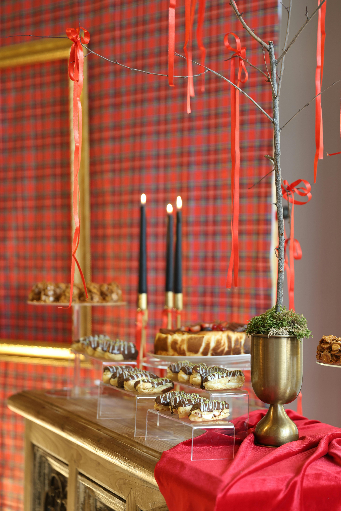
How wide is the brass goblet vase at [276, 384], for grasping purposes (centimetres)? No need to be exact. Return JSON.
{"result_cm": 10}

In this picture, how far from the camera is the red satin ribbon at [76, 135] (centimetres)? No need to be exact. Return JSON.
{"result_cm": 157}

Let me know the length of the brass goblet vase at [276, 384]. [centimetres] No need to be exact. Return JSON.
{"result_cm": 23}

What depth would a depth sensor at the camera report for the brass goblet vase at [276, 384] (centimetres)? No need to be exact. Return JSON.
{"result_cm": 149}

